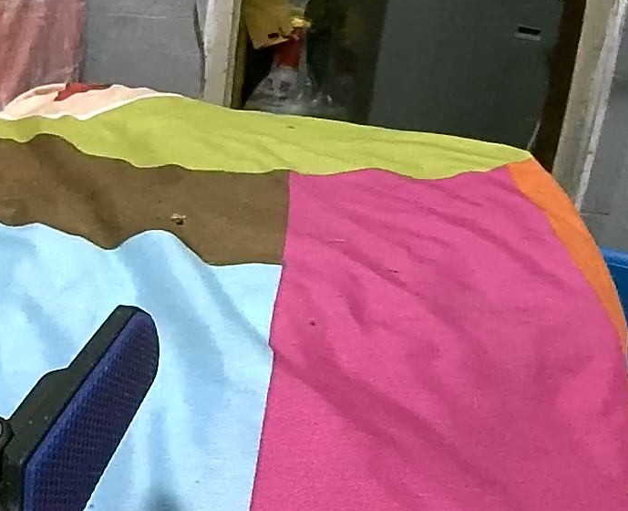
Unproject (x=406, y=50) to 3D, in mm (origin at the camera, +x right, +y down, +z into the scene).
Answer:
(209, -470, 1216)

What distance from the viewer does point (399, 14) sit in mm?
1173

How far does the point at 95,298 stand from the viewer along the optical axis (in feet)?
0.744

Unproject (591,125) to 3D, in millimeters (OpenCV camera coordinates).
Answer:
(540, -242, 975)

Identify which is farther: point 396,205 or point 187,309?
point 396,205

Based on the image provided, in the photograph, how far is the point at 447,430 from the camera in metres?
0.194

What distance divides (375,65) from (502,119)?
363mm

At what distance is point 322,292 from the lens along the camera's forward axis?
10.04 inches

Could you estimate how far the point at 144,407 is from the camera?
0.570 ft

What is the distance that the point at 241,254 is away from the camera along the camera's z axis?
0.278m

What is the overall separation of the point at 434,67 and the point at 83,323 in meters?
1.192

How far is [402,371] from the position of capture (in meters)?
0.219

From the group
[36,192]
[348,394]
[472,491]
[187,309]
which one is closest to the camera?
[472,491]

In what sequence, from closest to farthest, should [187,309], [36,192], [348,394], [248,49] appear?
[348,394] < [187,309] < [36,192] < [248,49]

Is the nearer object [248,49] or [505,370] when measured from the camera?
[505,370]

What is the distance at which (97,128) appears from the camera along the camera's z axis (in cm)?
42.7

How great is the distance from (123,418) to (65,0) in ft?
2.293

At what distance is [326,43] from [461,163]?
1418mm

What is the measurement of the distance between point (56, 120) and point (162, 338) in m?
0.298

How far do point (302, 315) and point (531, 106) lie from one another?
1.285 meters

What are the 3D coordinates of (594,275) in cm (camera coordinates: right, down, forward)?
(16.1, 1.6, 29.6)

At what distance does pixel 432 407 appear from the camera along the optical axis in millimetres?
203

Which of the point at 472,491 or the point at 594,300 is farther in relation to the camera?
the point at 594,300
